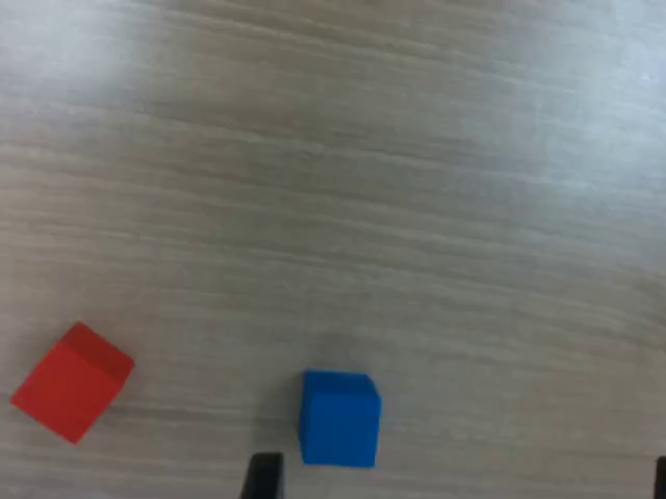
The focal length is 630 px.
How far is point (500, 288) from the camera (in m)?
0.249
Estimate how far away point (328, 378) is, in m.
0.236
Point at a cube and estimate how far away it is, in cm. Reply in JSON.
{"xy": [340, 405], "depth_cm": 22.0}
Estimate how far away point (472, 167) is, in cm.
24.1
